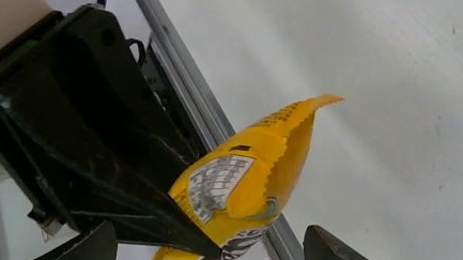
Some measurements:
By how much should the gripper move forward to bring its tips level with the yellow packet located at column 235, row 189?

0.5 centimetres

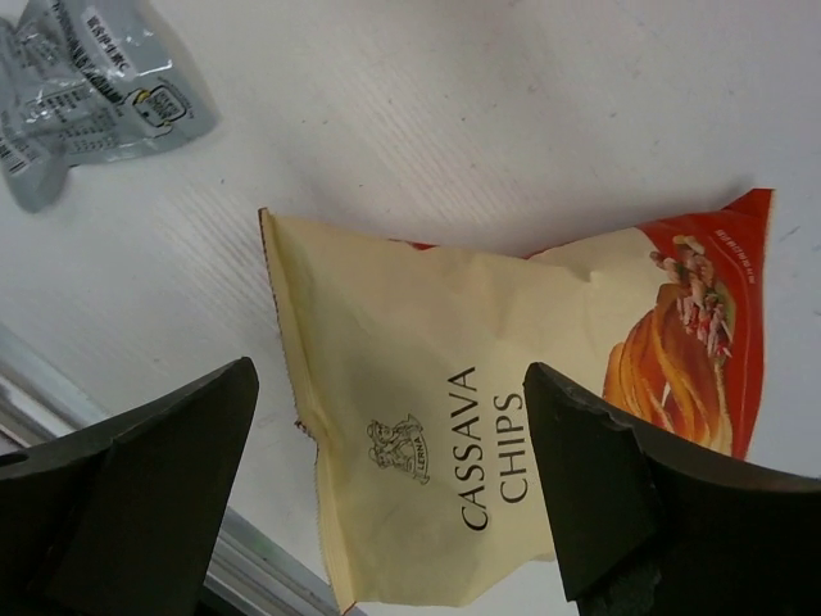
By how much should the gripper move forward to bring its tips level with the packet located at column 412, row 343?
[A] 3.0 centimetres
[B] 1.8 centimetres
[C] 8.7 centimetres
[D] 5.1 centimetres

A

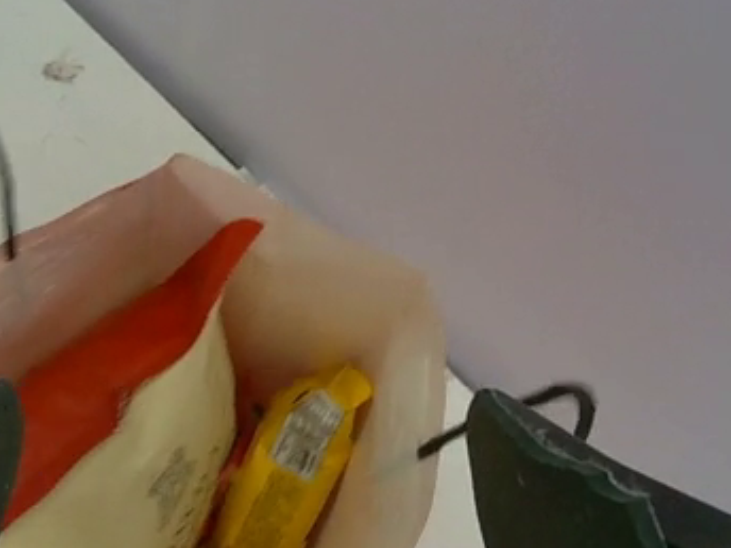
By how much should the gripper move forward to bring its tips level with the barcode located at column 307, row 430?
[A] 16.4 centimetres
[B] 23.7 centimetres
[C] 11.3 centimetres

C

